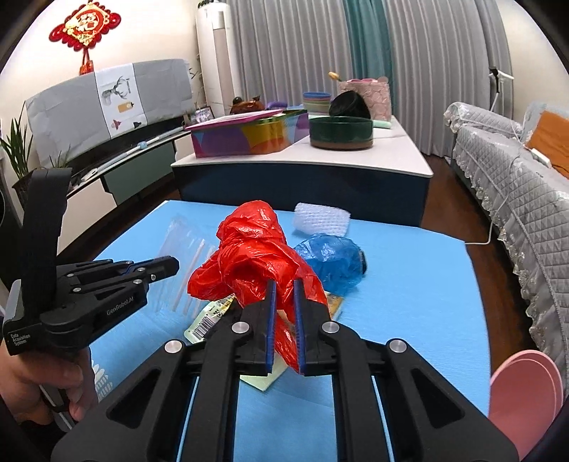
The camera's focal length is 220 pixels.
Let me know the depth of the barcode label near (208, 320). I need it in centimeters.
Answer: 22.5 cm
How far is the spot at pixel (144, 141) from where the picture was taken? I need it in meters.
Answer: 1.180 m
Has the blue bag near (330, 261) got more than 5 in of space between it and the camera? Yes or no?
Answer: yes
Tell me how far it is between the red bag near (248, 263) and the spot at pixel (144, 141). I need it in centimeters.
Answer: 155.0 cm
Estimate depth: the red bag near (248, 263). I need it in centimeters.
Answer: 13.3 cm
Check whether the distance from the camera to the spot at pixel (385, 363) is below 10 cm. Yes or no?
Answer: yes
